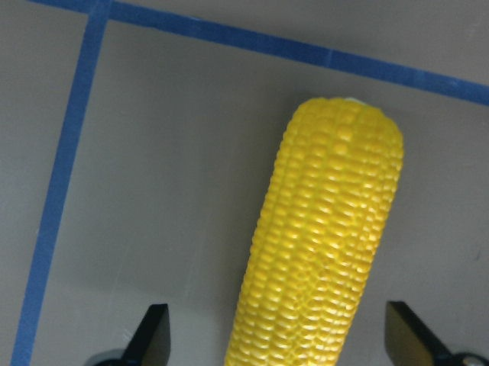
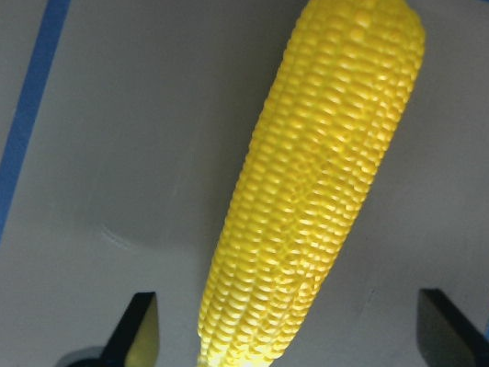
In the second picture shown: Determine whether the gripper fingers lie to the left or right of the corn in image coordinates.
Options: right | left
left
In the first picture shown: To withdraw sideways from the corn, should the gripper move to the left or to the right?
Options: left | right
left
